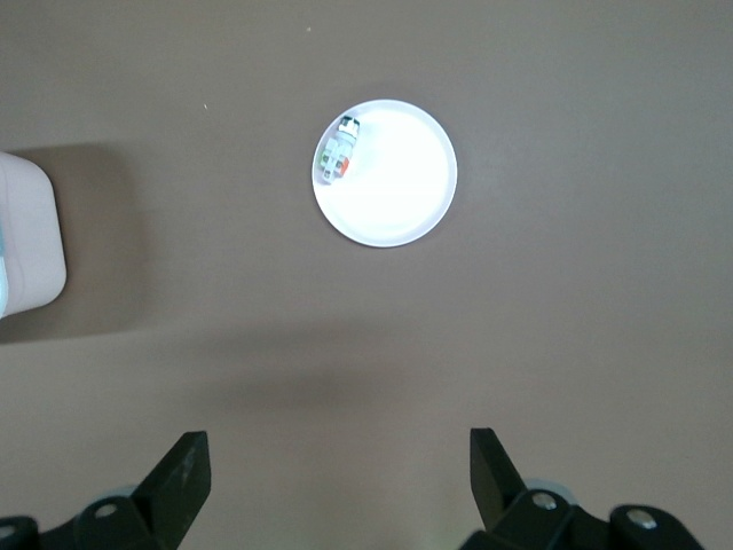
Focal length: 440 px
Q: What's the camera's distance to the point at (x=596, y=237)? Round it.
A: 58 cm
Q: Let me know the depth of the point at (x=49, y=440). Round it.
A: 63 cm
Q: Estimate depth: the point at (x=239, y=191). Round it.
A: 59 cm
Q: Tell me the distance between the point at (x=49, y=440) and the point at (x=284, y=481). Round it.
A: 34 cm
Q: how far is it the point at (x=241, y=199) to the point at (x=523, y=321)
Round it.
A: 41 cm
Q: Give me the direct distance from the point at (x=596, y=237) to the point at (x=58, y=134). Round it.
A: 73 cm
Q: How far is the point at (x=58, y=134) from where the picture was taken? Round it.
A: 59 cm
